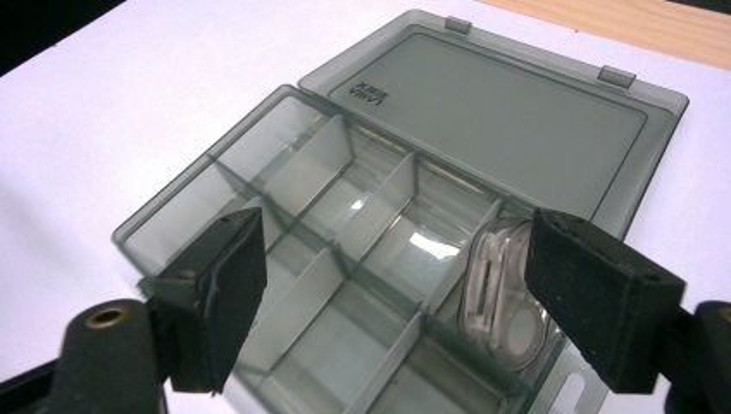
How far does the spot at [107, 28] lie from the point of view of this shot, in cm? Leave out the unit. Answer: 36.7
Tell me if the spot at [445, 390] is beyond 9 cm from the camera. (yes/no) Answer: Yes.
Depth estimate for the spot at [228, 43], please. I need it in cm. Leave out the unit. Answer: 32.7
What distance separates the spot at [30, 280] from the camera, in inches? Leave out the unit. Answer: 9.0
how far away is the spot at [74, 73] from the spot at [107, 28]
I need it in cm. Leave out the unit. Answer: 6.4
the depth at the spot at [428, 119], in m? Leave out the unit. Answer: 0.245
